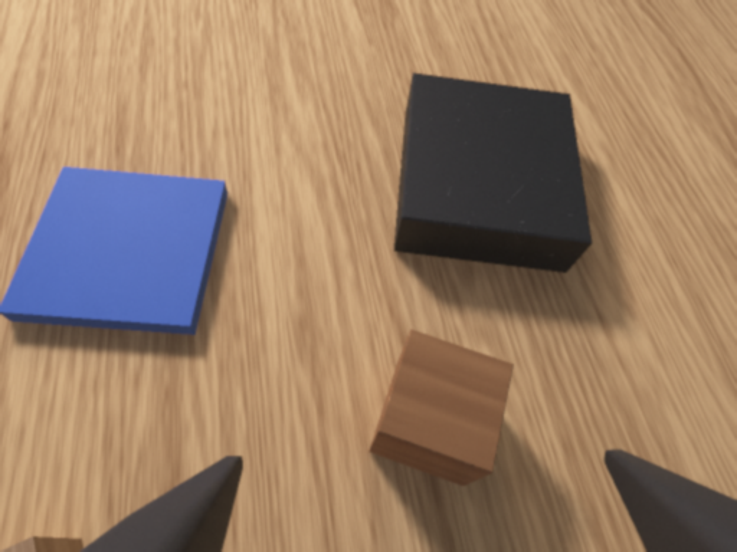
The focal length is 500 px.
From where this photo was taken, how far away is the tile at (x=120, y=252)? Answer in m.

approximately 0.197 meters

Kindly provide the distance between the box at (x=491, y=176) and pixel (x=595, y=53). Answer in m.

approximately 0.151 meters

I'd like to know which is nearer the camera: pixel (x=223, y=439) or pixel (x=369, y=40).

pixel (x=223, y=439)

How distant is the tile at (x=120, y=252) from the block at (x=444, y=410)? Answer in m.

approximately 0.139 meters

